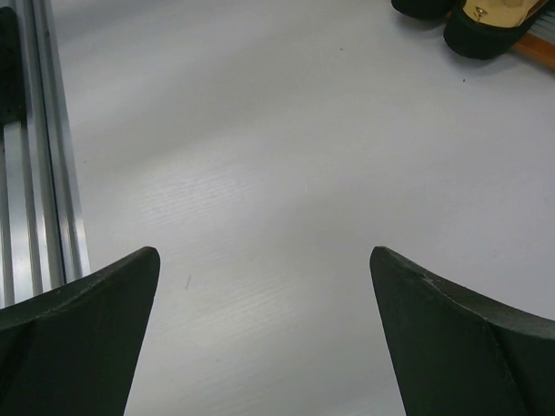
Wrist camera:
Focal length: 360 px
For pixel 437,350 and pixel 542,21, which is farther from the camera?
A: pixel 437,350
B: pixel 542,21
B: pixel 542,21
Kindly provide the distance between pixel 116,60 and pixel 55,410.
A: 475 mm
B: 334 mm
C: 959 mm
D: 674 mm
A: 475 mm
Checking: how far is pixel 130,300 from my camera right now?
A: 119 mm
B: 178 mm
A: 119 mm
